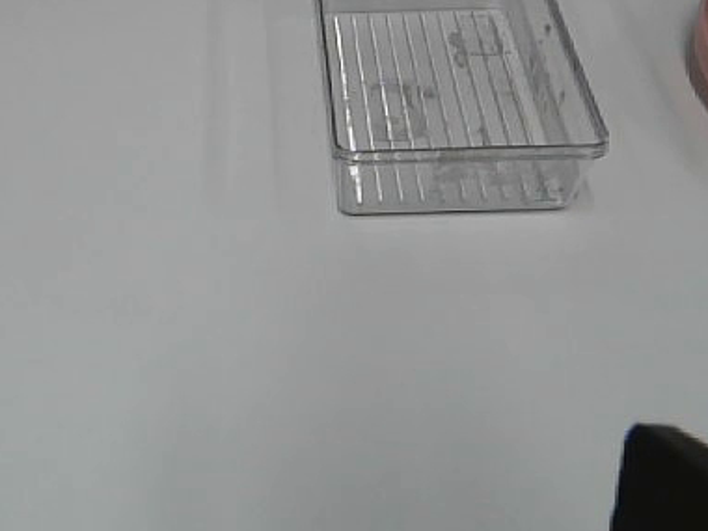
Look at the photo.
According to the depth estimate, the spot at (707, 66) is 0.548 metres from the camera.
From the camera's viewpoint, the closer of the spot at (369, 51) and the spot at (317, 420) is the spot at (317, 420).
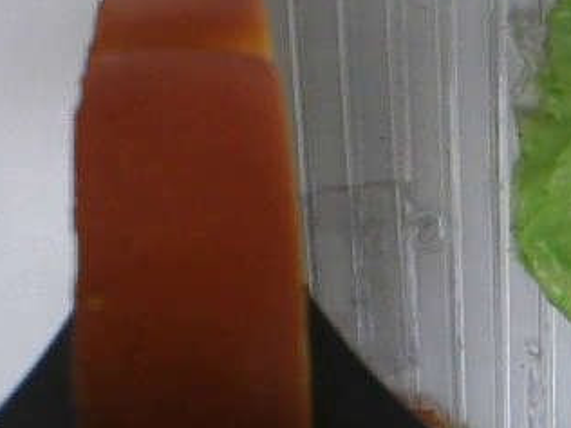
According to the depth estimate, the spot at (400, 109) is 0.209 metres from the camera.
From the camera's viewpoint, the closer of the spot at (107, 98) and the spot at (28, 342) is the spot at (107, 98).
